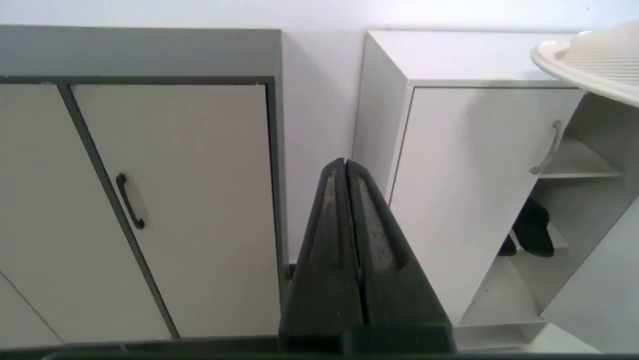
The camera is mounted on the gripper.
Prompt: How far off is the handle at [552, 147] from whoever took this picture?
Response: 0.54 m

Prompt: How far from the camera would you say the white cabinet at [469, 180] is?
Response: 0.57 m

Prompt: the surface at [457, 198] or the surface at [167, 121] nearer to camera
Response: the surface at [167, 121]

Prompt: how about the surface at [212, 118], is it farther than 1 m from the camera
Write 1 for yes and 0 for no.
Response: 0

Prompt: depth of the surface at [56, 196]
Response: 0.52 m

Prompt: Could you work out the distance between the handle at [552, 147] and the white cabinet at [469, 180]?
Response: 0.14 m

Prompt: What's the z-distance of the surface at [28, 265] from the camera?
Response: 0.61 m

